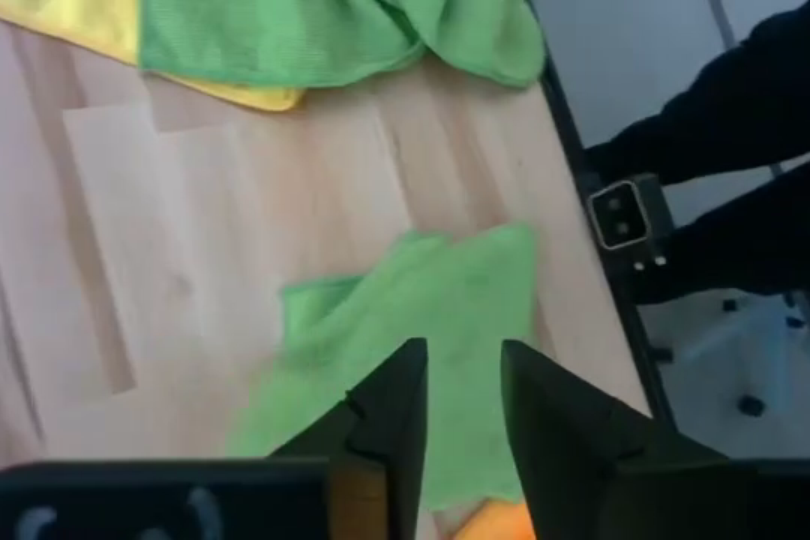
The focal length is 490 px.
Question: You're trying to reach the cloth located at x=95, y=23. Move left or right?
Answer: Pretty sure it's left.

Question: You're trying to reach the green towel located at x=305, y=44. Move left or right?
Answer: Pretty sure it's left.

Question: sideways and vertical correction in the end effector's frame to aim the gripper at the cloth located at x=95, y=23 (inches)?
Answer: It's 7.5in to the left and 3.8in up.

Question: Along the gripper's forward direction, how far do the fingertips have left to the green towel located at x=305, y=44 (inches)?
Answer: Approx. 9.1in.

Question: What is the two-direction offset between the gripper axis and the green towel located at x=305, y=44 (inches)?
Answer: It's 3.2in to the left and 3.4in up.

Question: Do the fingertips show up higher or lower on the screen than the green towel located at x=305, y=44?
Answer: The fingertips are lower in the shot.

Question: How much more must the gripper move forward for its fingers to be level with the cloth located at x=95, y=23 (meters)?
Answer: That'd be 0.201m.

